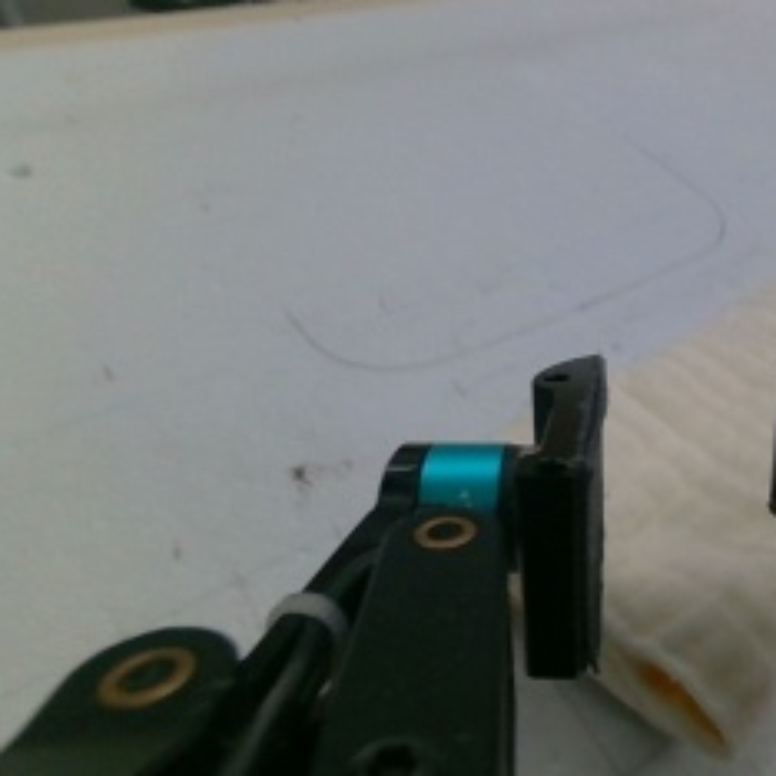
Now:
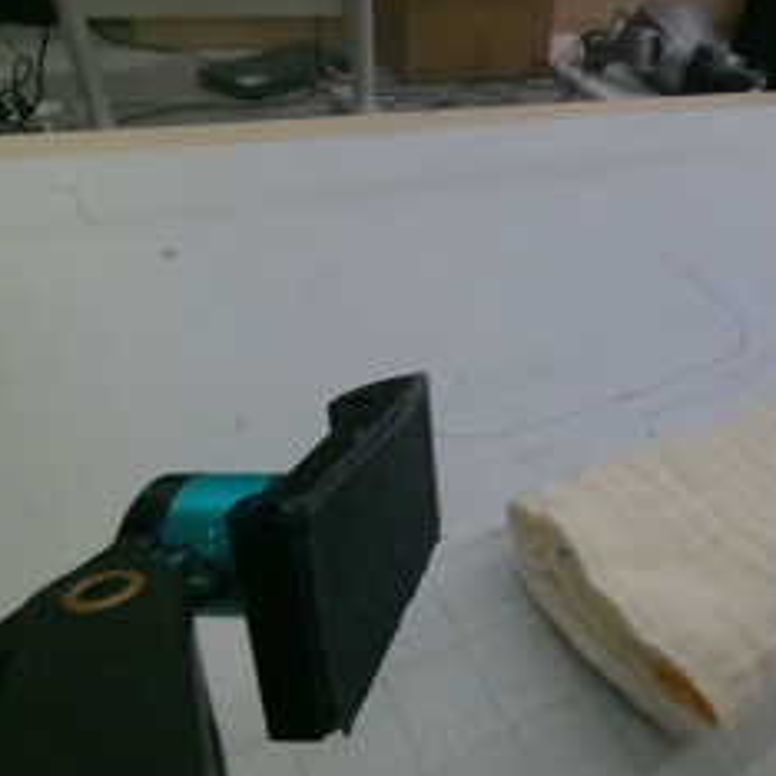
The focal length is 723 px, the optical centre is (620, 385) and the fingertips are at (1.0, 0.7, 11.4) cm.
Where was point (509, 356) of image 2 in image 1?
[443, 268]
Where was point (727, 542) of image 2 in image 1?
[721, 482]
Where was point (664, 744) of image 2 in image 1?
[648, 741]
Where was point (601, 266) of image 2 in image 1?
[554, 157]
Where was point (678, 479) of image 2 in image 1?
[652, 412]
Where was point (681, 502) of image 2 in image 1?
[659, 441]
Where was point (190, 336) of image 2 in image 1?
[49, 269]
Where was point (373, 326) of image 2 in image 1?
[278, 243]
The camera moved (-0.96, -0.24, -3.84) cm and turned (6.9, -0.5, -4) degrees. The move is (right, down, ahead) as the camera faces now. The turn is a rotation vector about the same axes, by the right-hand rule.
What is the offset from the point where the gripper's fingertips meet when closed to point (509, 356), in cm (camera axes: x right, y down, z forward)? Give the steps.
In image 1: (443, 268)
Lens distortion: small
Without the rotation = (443, 268) rotated by (-6.9, 0.5, 4) degrees = (457, 345)
Parallax in x = 457 - 509 = -52 px
Pixels from centre = 457 - 620 = -163 px
Depth = (focal length × move right - pixels from centre × move ahead) / parallax = (723 × (-0.96) - (-163) × (-3.84)) / (-52) = (-694.08 - 625.92) / (-52) = -1320 / (-52) = 25.4 cm
Right of the camera = (x - centre x) × depth / focal length = (509 - 620) × 25.4 / 723 = -3.9 cm
Down from the camera = (y - centre y) × depth / focal length = (356 - 385) × 25.4 / 723 = -1.0 cm
Offset = (right, down, depth) - fingertips = (-3.9, -1.0, 25.4) - (1.0, 0.7, 11.4) = (-4.9, -1.7, 14.0) cm
Between the fingers? no
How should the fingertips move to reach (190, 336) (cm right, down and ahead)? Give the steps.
In image 1: (49, 269)
Lens distortion: small
Without the rotation = (49, 269) rotated by (-6.9, 0.5, 4) degrees = (74, 319)
Parallax in x = 74 - 190 = -116 px
Pixels from centre = 74 - 620 = -546 px
Depth = (focal length × move right - pixels from centre × move ahead) / parallax = (723 × (-0.96) - (-546) × (-3.84)) / (-116) = (-694.08 - 2096.64) / (-116) = -2790.72 / (-116) = 24.1 cm
Right of the camera ≈ -14.5 cm
Down from the camera ≈ -1.6 cm
Offset = (right, down, depth) - fingertips = (-14.5, -1.6, 24.1) - (1.0, 0.7, 11.4) = (-15.5, -2.3, 12.7) cm
Between the fingers? no
